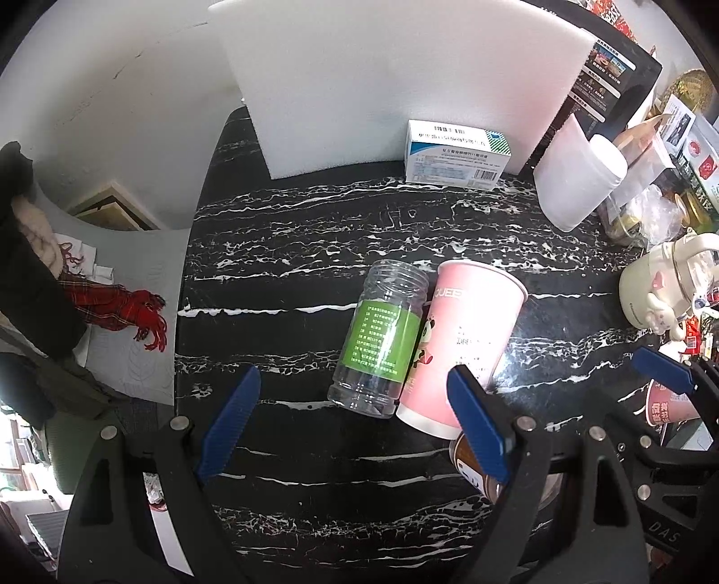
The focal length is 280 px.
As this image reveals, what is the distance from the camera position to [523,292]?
206mm

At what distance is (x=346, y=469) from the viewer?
23.3 centimetres

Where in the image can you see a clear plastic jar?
[380,346]

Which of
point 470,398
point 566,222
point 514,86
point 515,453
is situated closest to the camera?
point 515,453

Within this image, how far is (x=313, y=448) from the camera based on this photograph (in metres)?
0.24

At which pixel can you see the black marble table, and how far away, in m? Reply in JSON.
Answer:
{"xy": [278, 252], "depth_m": 0.313}

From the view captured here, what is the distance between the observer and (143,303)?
1.953 ft

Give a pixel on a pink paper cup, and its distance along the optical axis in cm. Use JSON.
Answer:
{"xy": [463, 346], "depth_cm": 19.5}

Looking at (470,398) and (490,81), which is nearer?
(470,398)

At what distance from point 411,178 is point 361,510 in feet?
1.28

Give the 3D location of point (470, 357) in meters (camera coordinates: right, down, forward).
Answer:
(0.088, 0.053, 0.192)

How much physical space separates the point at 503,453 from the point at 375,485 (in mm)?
222

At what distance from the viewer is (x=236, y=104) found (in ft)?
1.38

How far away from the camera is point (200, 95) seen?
14.98 inches

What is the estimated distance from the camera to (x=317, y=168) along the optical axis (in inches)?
13.63

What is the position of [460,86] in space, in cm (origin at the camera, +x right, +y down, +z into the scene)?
(11.3, -21.4, 22.0)

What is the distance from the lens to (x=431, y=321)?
0.735ft

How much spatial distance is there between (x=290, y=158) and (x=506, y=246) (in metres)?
0.29

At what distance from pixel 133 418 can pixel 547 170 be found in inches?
56.18

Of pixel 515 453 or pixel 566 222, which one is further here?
pixel 566 222
